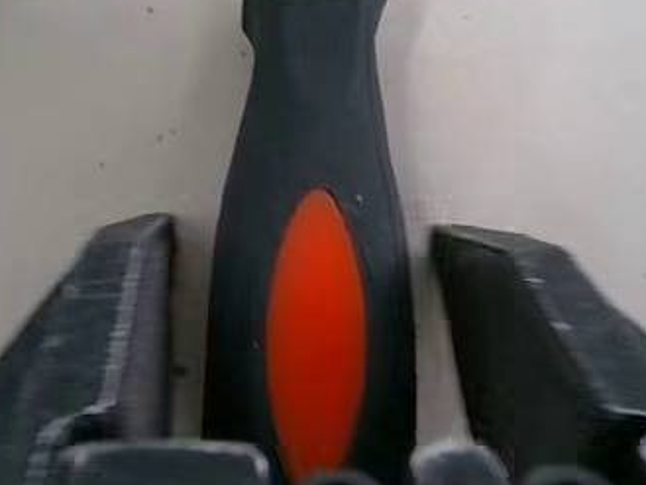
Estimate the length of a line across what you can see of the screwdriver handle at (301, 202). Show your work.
Actual span ~ 2.3 cm
Endpoints: (221, 198), (400, 207)
Apparent span = sqrt((400 - 221)**2 + (207 - 198)**2) = 179 px
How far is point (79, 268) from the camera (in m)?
0.09
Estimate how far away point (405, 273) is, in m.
0.10
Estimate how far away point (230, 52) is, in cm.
12.5
